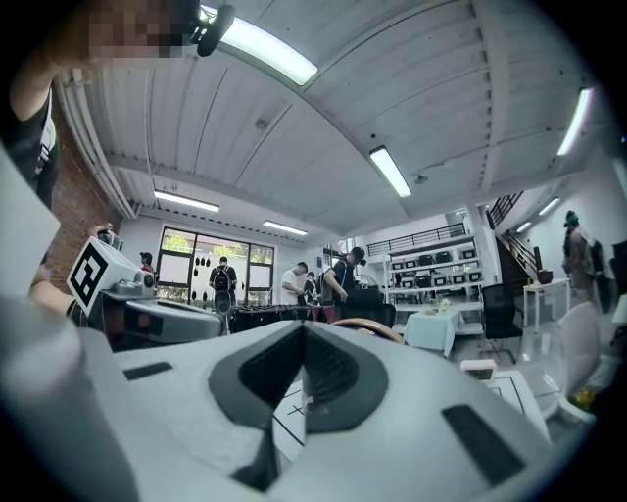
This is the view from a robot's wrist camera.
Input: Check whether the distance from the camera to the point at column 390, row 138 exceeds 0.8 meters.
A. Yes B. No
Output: A.
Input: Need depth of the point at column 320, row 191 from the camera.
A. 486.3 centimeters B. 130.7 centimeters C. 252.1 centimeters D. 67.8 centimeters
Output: C.
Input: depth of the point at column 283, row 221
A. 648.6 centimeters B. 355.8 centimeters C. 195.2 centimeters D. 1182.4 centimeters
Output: B.
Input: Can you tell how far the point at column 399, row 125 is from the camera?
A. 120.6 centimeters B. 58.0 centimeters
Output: A.
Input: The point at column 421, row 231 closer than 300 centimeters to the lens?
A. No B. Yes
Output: A.
